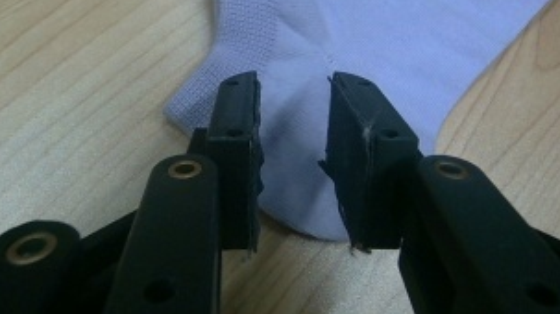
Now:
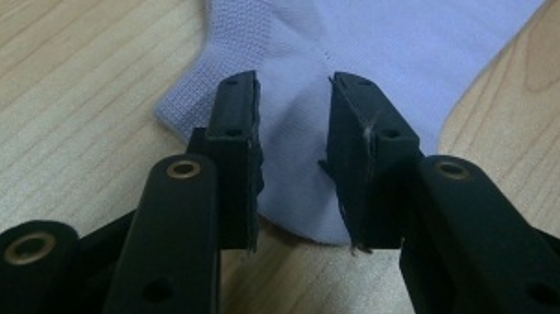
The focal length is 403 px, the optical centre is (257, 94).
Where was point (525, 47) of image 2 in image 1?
[537, 29]
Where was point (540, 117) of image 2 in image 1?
[548, 92]
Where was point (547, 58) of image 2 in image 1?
[557, 40]
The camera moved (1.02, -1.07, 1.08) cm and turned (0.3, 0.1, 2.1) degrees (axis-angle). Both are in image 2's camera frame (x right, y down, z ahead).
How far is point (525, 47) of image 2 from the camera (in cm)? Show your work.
In image 1: (537, 29)
Lens distortion: small
Corrected for the turn = (537, 29) rotated by (-0.3, -0.1, -2.1) degrees = (533, 21)
Disparity in y = 21 − 47 = -26 px
Pixels from centre = 21 − 94 = -73 px
Depth = (focal length × move down − pixels from centre × move ahead) / disparity = (403 × (-1.07) − (-73) × 1.08) / (-26) = (-431.21 − (-78.84)) / (-26) = -352.37 / (-26) = 13.6 cm
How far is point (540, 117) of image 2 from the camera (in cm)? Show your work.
In image 1: (548, 92)
Lens distortion: small
Corrected for the turn = (548, 92) rotated by (-0.3, -0.1, -2.1) degrees = (547, 83)
Disparity in y = 83 − 117 = -34 px
Pixels from centre = 83 − 94 = -11 px
Depth = (focal length × move down − pixels from centre × move ahead) / disparity = (403 × (-1.07) − (-11) × 1.08) / (-34) = (-431.21 − (-11.88)) / (-34) = -419.33 / (-34) = 12.3 cm
